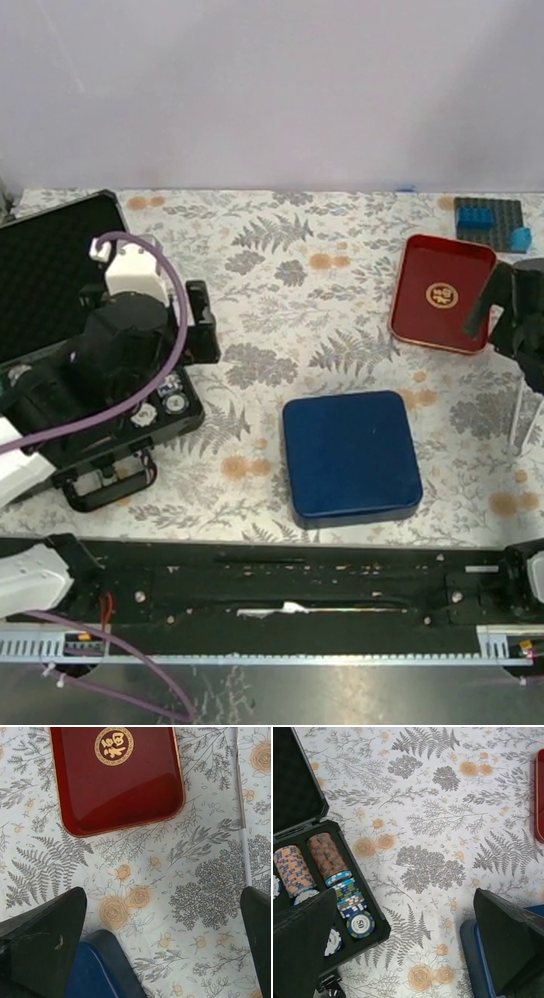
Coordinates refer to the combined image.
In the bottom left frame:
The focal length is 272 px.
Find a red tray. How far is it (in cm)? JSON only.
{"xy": [115, 781], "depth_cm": 36.6}
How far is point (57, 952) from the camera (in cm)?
11.1
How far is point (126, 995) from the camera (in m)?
0.301
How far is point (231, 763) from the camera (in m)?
0.343
